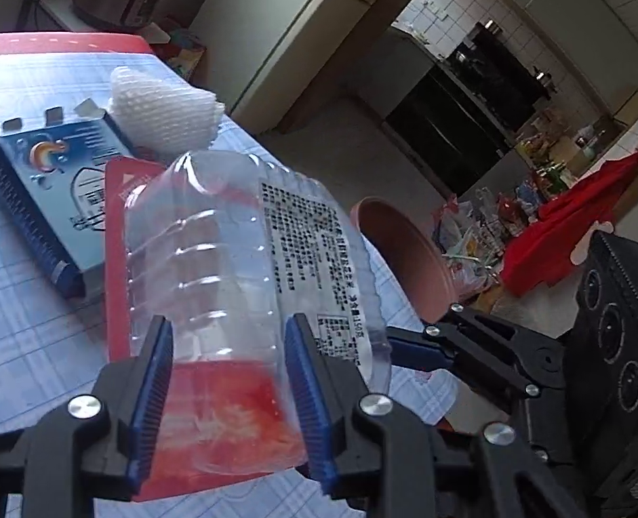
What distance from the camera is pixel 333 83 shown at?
7.062 ft

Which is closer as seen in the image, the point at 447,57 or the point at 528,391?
the point at 528,391

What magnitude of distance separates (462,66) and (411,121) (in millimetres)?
666

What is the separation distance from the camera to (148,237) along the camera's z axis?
0.13 meters

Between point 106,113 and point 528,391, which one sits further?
point 106,113

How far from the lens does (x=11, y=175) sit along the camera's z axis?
231mm

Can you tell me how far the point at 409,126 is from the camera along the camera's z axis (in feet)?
10.95

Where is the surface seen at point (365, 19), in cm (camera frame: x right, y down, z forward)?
(28.0, -115.4, 180.5)

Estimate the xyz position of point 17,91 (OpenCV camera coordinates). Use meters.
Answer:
(-0.296, -0.169, 0.313)

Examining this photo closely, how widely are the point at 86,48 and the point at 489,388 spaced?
0.55 m

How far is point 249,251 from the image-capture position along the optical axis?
13.5 cm

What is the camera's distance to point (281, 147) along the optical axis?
2.13m

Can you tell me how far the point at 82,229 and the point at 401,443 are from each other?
0.26 metres

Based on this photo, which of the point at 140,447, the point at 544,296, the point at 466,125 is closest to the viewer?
the point at 140,447

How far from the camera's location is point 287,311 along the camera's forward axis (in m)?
0.14

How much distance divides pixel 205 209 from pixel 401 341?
0.12 m

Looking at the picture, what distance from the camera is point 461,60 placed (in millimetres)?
3073
